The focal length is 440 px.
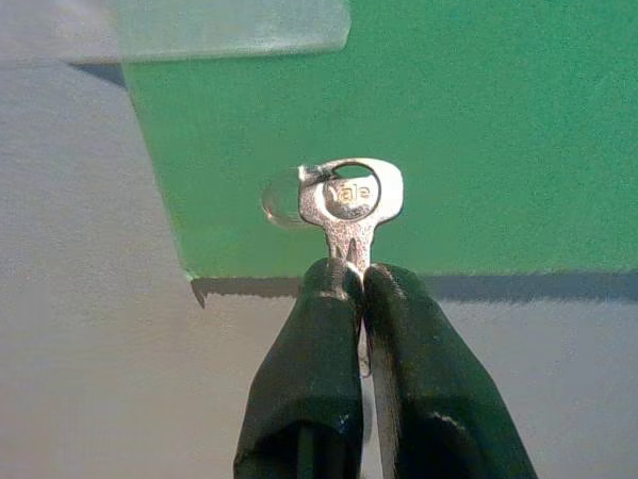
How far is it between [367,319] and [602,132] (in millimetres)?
127

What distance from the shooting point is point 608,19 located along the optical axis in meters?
0.134

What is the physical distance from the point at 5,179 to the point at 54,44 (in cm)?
6.4

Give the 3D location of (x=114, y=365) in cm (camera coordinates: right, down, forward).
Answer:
(-11.6, 7.1, 24.3)

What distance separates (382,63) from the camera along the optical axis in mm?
140

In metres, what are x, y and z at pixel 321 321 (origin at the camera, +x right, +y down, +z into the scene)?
(0.000, 0.014, 0.073)

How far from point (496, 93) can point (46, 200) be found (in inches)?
7.02

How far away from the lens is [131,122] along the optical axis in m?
0.153

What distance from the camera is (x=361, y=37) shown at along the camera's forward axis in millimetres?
136

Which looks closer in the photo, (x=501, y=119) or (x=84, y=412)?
(x=501, y=119)

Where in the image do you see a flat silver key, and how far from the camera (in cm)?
(350,204), 11.8 cm

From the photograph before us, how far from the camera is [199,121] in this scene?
5.96 inches

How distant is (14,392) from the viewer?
25.7cm

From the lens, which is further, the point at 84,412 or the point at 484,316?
the point at 84,412

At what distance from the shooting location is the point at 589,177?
0.551 ft

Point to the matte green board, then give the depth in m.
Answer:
(514, 113), 0.152 m

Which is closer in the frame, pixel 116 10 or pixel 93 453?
pixel 116 10

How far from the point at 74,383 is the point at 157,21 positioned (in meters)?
0.216

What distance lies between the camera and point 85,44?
13.7 cm
